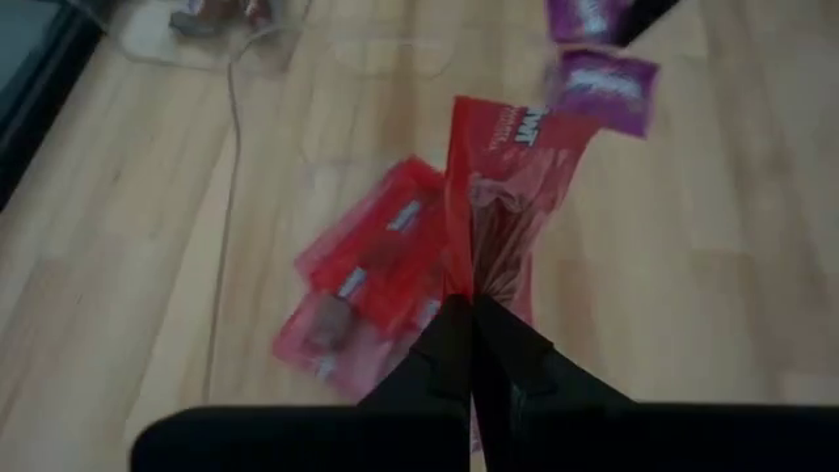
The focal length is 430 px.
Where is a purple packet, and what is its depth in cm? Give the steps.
Position in the image: (604, 84)
Endpoints: (559, 78), (651, 101)
Apparent size = sqrt((651 - 559)^2 + (101 - 78)^2) = 95 px
True size ≈ 7.8 cm
Depth = focal length * true size / apparent size = 430 * 7.8 / 95 = 35.3 cm
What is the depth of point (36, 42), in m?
0.32
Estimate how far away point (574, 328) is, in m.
0.27
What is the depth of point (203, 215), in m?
0.29
